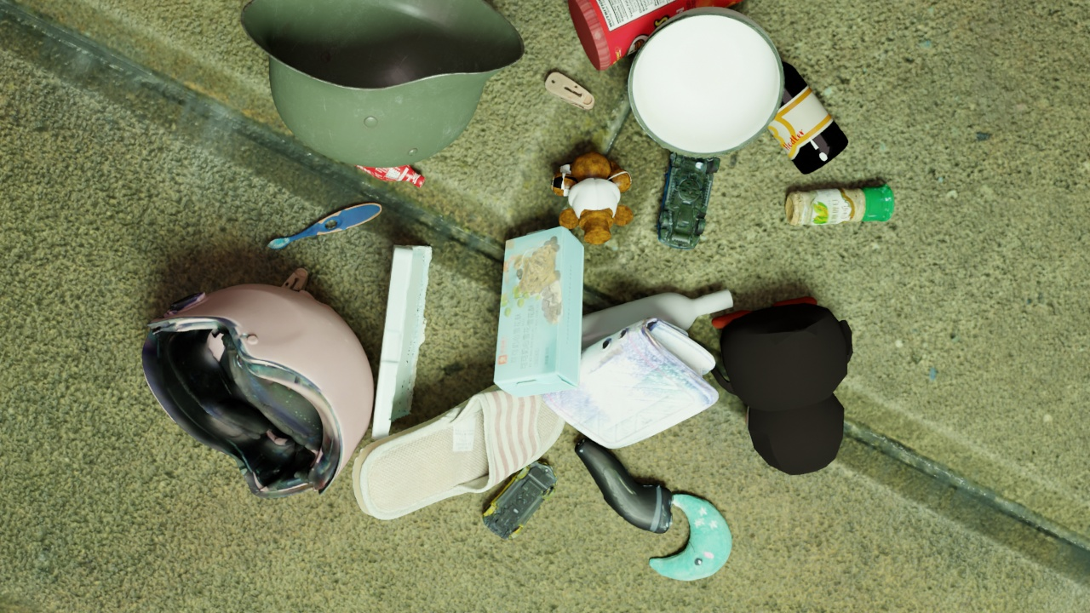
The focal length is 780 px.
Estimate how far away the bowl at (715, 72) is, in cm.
80.4
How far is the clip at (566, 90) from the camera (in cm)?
85.8
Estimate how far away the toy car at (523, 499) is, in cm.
91.0
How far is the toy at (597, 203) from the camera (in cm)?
83.2
